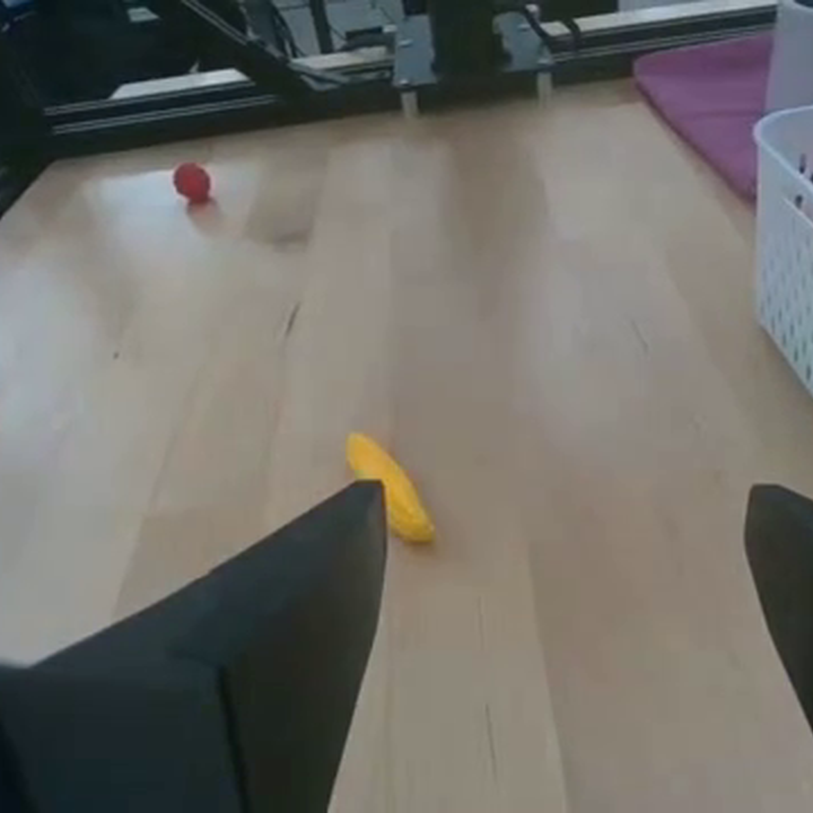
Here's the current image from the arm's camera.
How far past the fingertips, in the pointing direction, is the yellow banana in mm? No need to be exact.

155 millimetres

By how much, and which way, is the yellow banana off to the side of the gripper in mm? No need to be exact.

left: 62 millimetres

